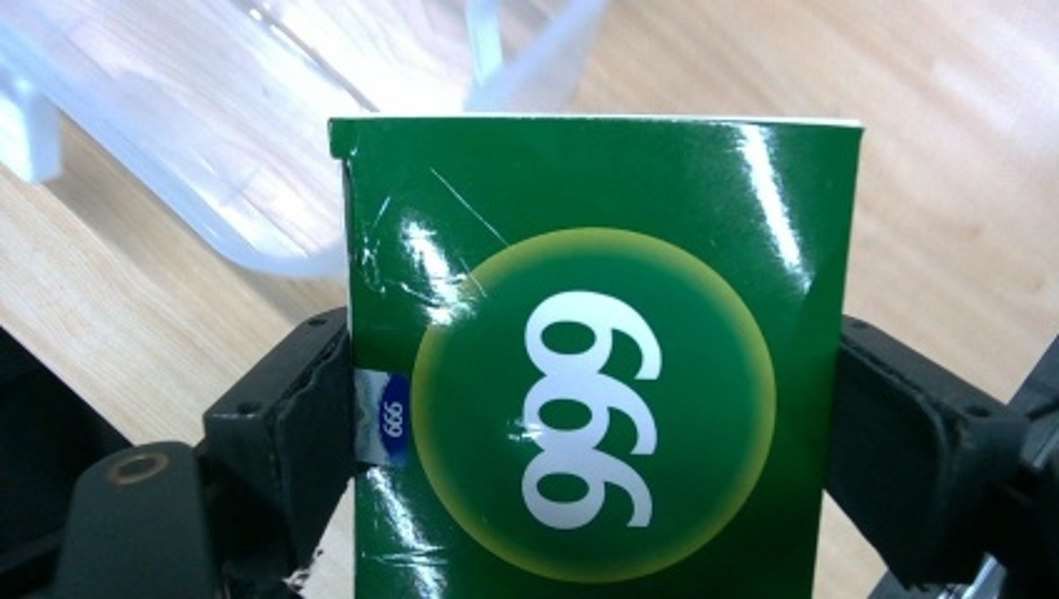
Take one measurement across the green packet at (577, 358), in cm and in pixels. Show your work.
Physical size ≈ 7.2 cm
Opposite edges: (355, 358), (832, 358)
Size in the image = 832 - 355 = 477 px
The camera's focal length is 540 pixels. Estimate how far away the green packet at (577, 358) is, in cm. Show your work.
Depth = focal length · physical size / size in the image = 540 · 7.2 / 477 = 8.2 cm
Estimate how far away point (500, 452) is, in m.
0.083
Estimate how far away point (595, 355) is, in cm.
8.1
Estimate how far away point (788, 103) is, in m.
0.288
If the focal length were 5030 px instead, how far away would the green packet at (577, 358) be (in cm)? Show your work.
Depth = focal length · physical size / size in the image = 5030 · 7.2 / 477 = 75.9 cm
